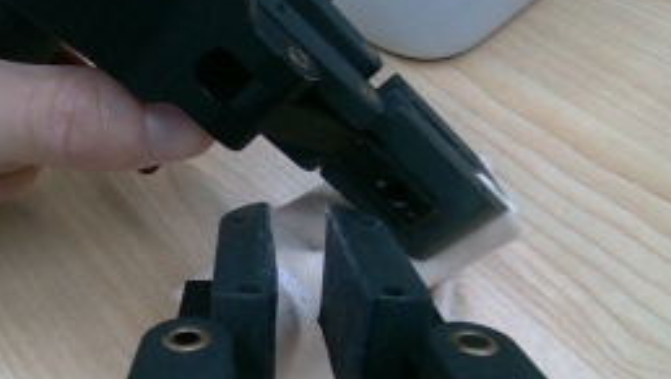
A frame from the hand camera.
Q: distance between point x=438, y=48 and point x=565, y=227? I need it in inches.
3.2

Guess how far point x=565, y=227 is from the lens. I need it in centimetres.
19.2

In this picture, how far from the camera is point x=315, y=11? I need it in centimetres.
13.2

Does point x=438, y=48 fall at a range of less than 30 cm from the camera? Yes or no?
yes

